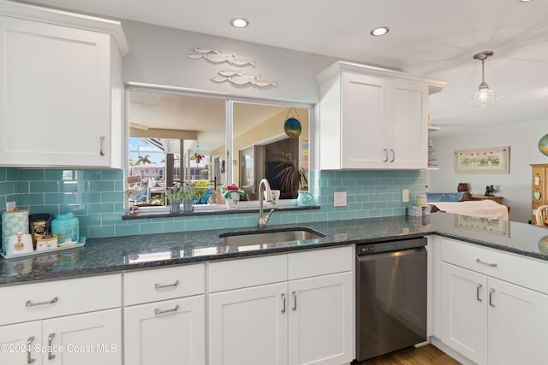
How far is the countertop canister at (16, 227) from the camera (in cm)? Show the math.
Edge pixels: (5, 210), (5, 253)
Physical size ≈ 22.2 cm
Apparent size = 253 - 210 = 43 px
Focal length ≈ 270 px
Depth = focal length * physical size / apparent size = 270 * 22.2 / 43 = 139.4 cm
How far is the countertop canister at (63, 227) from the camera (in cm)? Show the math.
Edge pixels: (65, 213), (65, 244)
Physical size ≈ 18.1 cm
Apparent size = 244 - 213 = 31 px
Depth = focal length * physical size / apparent size = 270 * 18.1 / 31 = 157.6 cm
